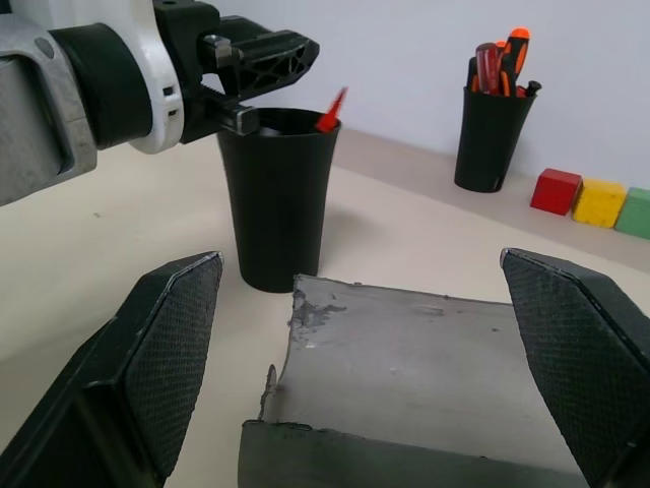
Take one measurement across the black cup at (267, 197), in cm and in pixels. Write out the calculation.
True span ≈ 6.1 cm
Edges: (228, 192), (324, 206)
Span in pixels = √((324 − 228)² + (206 − 192)²) = 97 px
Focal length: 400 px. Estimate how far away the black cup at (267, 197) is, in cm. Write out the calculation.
Depth = focal length × true span / span in pixels = 400 × 6.1 / 97 = 25.2 cm
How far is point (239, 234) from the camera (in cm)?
27.0
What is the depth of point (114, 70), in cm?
14.9
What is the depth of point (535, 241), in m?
0.38
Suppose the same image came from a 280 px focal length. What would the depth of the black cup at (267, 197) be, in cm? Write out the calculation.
Depth = focal length × true span / span in pixels = 280 × 6.1 / 97 = 17.6 cm
